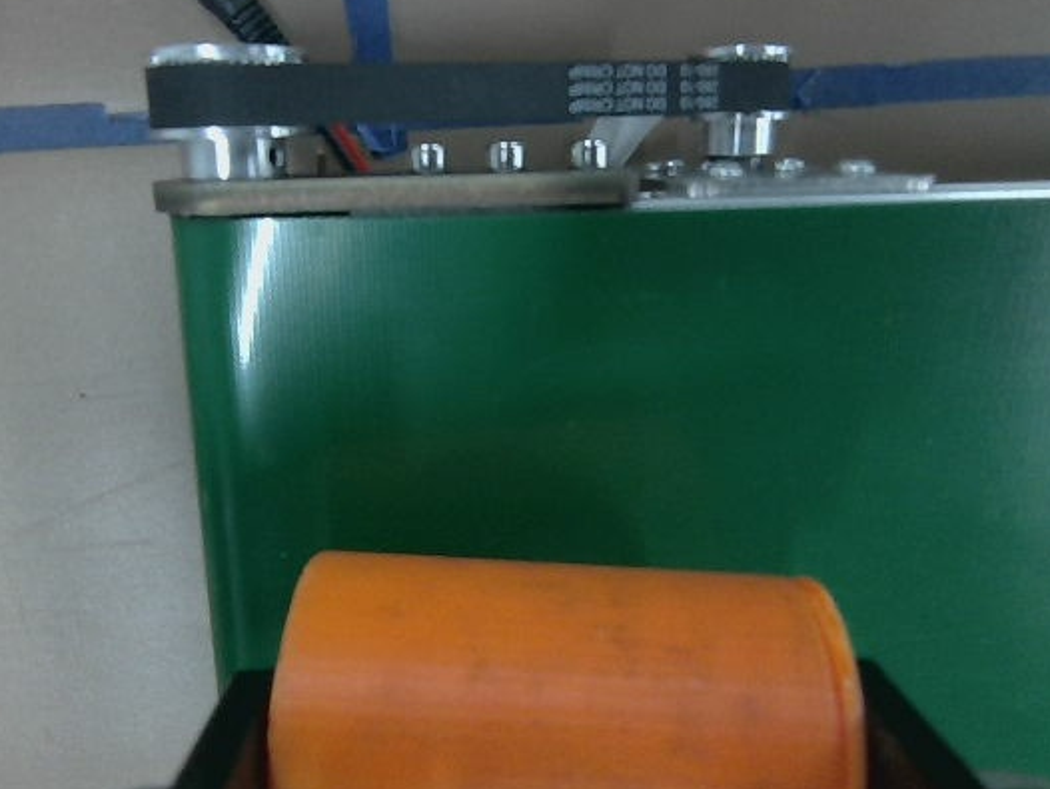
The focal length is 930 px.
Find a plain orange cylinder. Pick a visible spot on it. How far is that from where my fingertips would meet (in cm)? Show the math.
Where the fingertips would meet: pixel (546, 689), depth ≈ 16.0 cm
Plain orange cylinder: pixel (458, 694), depth ≈ 13.1 cm
Forward = object depth - fingertip depth = 13.1 - 16.0 = -2.9 cm
Right of the fingertips ≈ -1.5 cm
Down from the fingertips ≈ -1.0 cm
Distance = √(forward² + right² + down²) = √((-2.9)² + (-1.5)² + (-1.0)²) = 3.4 cm
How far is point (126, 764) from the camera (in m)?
0.26
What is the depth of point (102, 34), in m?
0.21
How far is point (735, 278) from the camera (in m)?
0.17
